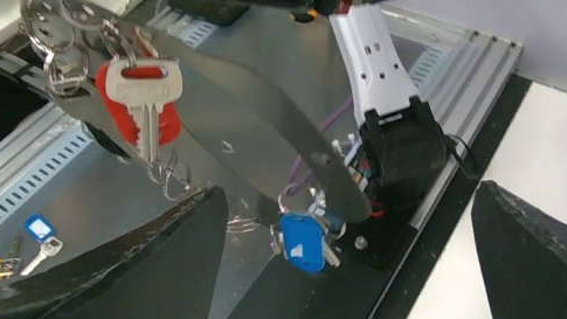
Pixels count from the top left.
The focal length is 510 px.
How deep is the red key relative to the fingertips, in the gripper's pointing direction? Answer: 3.5 cm
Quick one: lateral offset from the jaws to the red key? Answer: Left: 7.9 cm
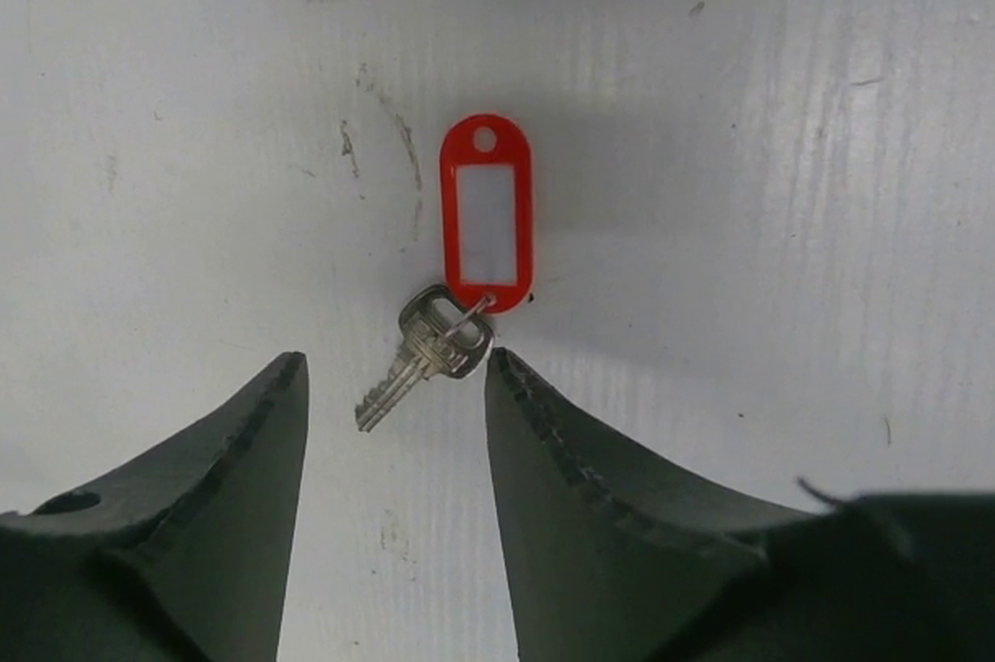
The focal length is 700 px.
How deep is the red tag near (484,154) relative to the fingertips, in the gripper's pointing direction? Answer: 4.7 cm
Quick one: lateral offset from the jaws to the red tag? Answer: Right: 2.1 cm
